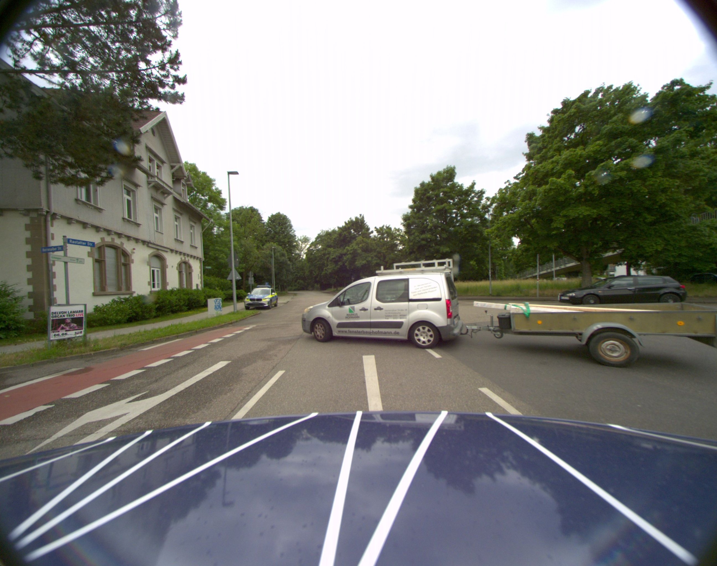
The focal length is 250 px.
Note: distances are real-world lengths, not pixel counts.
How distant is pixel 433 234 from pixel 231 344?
64.1ft

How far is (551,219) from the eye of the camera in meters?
16.0

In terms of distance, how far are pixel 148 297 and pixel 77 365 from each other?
893cm

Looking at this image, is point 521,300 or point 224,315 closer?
point 224,315

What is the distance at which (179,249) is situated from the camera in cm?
2084

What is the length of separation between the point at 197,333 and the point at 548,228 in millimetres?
20287

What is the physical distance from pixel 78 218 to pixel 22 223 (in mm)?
1807

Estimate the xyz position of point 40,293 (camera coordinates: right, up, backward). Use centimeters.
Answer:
(-1230, -30, -970)

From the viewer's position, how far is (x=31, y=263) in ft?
31.6

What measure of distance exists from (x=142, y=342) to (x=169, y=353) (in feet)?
6.88

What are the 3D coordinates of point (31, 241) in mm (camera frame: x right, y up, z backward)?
(-12540, 1687, -9602)

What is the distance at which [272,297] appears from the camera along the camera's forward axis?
1965cm

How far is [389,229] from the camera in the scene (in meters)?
31.9

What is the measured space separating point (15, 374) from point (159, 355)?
2.52 meters

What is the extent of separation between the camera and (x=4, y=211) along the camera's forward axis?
930cm

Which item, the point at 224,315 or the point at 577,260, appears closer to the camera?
the point at 224,315

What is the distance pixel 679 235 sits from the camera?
14479mm

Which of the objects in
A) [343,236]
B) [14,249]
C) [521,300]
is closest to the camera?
[14,249]

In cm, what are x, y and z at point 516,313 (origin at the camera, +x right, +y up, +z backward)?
(324, -57, -521)

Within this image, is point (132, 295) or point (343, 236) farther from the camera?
point (343, 236)

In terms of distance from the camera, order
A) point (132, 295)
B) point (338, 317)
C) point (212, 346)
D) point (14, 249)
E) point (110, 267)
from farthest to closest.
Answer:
point (132, 295)
point (110, 267)
point (14, 249)
point (212, 346)
point (338, 317)

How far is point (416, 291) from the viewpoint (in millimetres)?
5561

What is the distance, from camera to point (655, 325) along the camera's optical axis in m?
3.80
